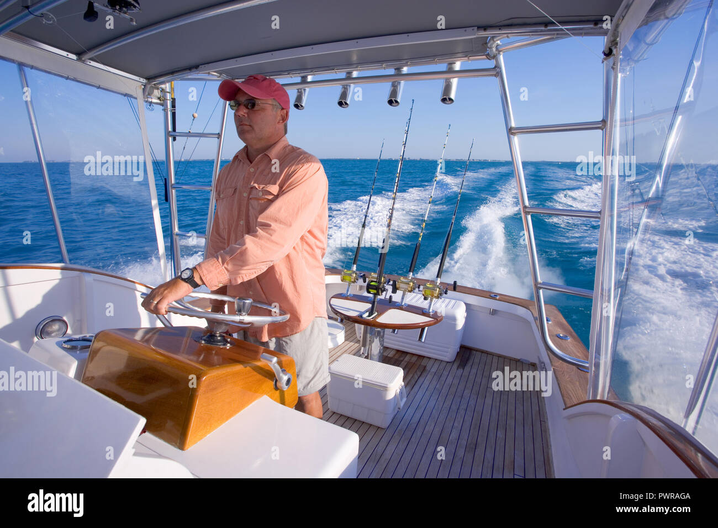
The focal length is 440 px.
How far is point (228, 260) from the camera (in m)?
1.371
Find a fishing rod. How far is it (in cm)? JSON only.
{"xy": [379, 276], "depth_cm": 302.6}
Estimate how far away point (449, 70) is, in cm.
245.1
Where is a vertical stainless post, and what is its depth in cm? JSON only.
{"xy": [607, 243], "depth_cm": 180.6}
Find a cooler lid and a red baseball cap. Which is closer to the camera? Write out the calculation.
Cooler lid: pixel (367, 370), depth ≈ 273.2 cm
Red baseball cap: pixel (255, 89), depth ≈ 156.6 cm
Compare the depths: 156.6 < 273.2
Closer: red baseball cap
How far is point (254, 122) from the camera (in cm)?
163.9
